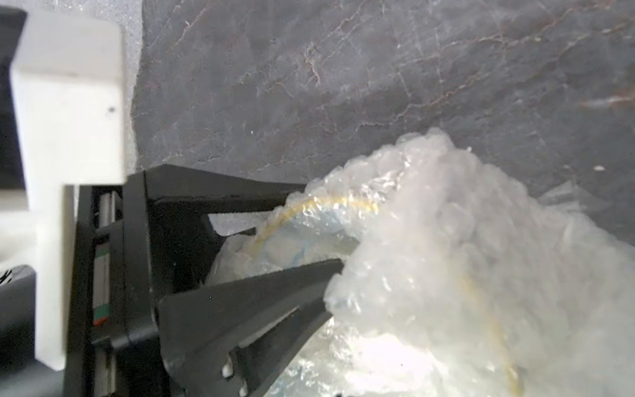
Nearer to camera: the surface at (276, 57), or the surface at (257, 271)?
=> The surface at (257, 271)
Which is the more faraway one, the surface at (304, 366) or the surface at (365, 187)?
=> The surface at (304, 366)
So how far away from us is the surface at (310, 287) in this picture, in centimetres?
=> About 13.7cm
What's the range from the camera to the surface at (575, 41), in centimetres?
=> About 14.3cm
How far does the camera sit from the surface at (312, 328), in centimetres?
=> About 15.5cm
